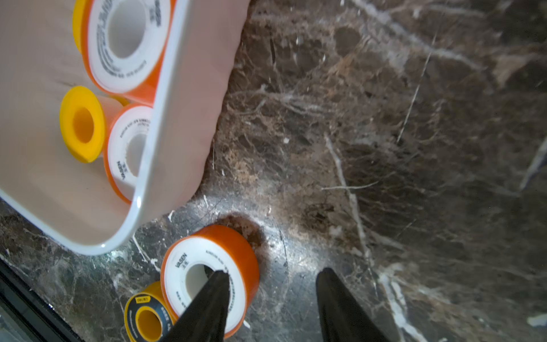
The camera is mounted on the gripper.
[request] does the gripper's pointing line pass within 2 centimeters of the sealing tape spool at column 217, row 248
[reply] No.
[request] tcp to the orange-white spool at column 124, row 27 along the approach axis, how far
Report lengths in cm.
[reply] 7.4 centimeters.
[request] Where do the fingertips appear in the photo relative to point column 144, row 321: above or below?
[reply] Above.
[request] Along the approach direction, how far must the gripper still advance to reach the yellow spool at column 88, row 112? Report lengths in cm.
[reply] 10.1 centimeters.
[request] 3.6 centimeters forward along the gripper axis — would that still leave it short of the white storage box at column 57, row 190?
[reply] Yes.
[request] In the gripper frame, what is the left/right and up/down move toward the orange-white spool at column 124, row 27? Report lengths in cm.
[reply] Left by 9.0 centimeters, up by 10.8 centimeters.
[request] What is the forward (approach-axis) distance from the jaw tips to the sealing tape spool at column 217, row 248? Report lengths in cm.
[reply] 3.1 centimeters.
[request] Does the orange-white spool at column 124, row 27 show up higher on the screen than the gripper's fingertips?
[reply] Yes.
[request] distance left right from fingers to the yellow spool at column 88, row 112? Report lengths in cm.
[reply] Left by 15.7 centimeters.
